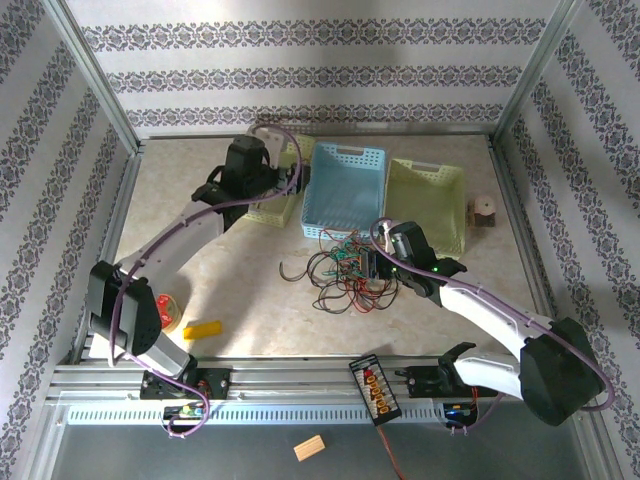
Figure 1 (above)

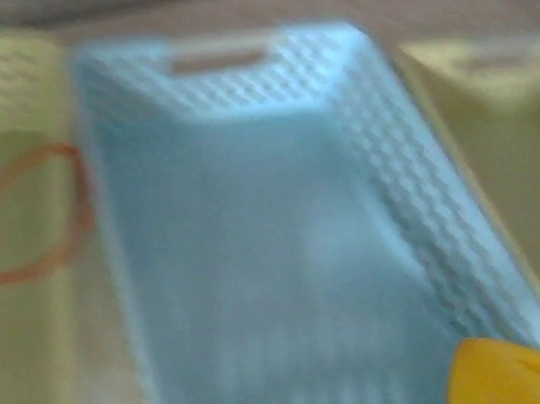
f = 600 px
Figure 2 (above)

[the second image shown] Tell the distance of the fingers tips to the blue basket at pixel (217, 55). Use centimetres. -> Measured from the fingertips, the blue basket at pixel (217, 55) is 33.3 cm away.
